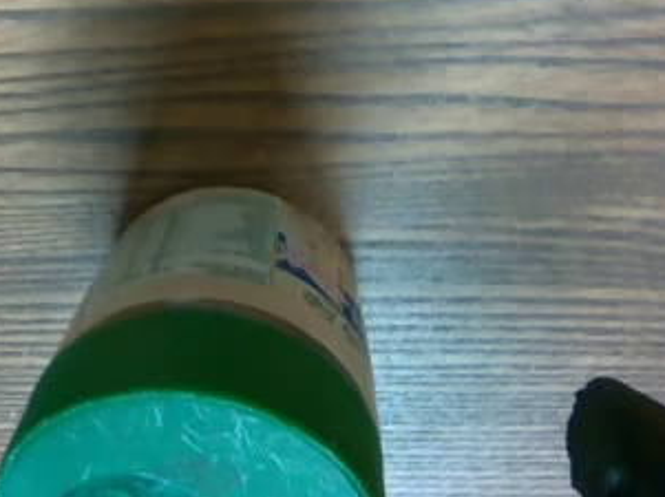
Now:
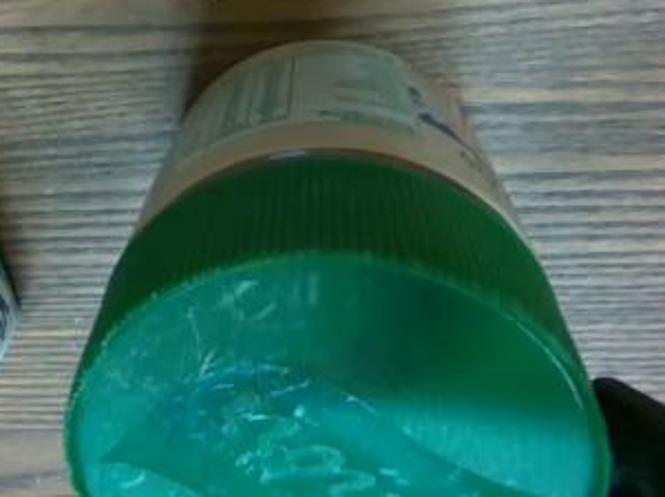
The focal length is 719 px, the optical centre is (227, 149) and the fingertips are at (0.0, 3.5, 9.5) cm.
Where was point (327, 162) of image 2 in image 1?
[183, 311]
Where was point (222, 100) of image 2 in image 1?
[133, 242]
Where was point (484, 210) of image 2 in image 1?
[312, 349]
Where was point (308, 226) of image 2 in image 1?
[164, 366]
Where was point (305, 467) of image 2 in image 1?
out of view
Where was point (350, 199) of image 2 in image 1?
[198, 344]
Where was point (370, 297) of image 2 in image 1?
[210, 424]
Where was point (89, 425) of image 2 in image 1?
out of view
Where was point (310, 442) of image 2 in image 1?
out of view
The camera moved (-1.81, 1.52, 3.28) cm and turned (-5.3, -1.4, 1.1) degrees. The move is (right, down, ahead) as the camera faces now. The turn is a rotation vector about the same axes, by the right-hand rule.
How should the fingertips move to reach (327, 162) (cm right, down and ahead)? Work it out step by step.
Same point in image 1: (183, 311)
Lens distortion: small
With the camera's turn undone = (183, 311) rotated by (5.3, 1.4, -1.1) degrees = (204, 243)
Shift in x = 204 - 327 = -123 px
Pixels from centre = 204 - 227 = -23 px
Depth = (focal length * move right - pixels from centre * move ahead) / shift = (719 * (-1.81) - (-23) * 3.28) / (-123) = (-1301.39 - (-75.44)) / (-123) = -1225.95 / (-123) = 10.0 cm
Right of the camera = (x - centre x) * depth / focal length = (327 - 227) * 10.0 / 719 = 1.4 cm
Down from the camera = (y - centre y) * depth / focal length = (162 - 149) * 10.0 / 719 = 0.2 cm
Offset = (right, down, depth) - fingertips = (1.4, 0.2, 10.0) - (0.0, 3.5, 9.5) = (1.4, -3.3, 0.5) cm
Between the fingers? no
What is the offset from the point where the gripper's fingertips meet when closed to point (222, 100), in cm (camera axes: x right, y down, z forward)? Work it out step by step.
Same point in image 1: (133, 242)
Lens distortion: small
With the camera's turn undone = (133, 242) rotated by (5.3, 1.4, -1.1) degrees = (153, 176)
Shift in y = 176 - 100 = 76 px
Pixels from centre = 176 - 149 = 27 px
Depth = (focal length * move down - pixels from centre * move ahead) / shift = (719 * 1.52 - 27 * 3.28) / 76 = (1092.88 - 88.56) / 76 = 1004.32 / 76 = 13.2 cm
Right of the camera = (x - centre x) * depth / focal length = (222 - 227) * 13.2 / 719 = -0.1 cm
Down from the camera = (y - centre y) * depth / focal length = (100 - 149) * 13.2 / 719 = -0.9 cm
Offset = (right, down, depth) - fingertips = (-0.1, -0.9, 13.2) - (0.0, 3.5, 9.5) = (-0.1, -4.4, 3.7) cm
Between the fingers? no
